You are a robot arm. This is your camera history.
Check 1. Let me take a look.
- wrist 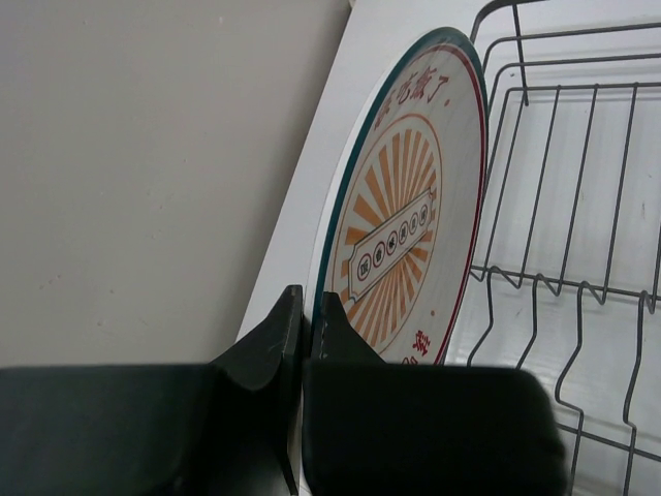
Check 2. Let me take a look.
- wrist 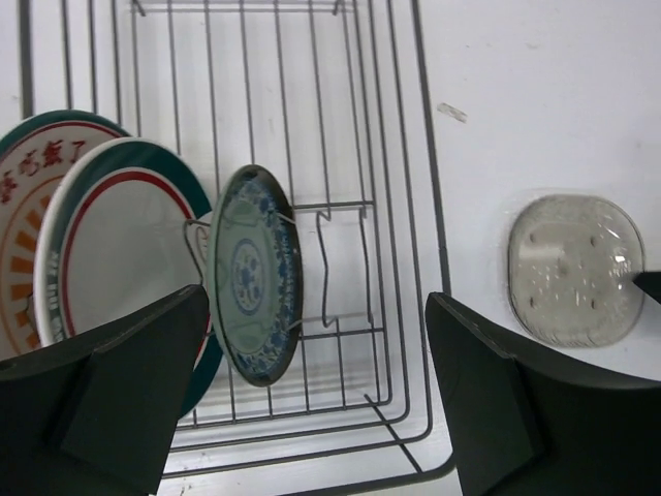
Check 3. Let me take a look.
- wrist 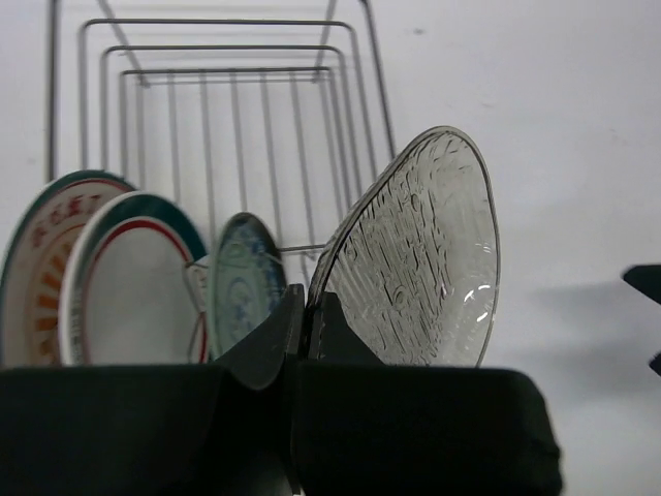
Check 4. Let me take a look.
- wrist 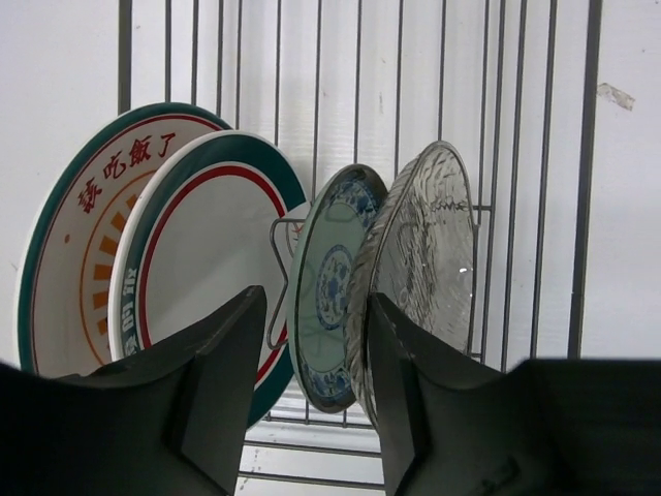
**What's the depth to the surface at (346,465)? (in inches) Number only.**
13.3

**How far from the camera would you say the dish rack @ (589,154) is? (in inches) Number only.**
12.1

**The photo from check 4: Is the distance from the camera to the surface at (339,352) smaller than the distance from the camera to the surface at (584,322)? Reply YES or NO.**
YES

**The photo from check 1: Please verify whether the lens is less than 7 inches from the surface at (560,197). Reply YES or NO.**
NO

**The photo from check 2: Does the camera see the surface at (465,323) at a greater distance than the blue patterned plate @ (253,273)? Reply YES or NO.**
NO

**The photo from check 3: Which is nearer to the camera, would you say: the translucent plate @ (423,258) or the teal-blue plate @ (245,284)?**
translucent plate

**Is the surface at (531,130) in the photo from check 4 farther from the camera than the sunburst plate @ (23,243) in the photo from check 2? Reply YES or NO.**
YES

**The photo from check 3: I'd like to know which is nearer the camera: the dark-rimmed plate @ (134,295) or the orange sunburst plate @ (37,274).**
orange sunburst plate

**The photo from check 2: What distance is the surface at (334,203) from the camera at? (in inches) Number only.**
14.6

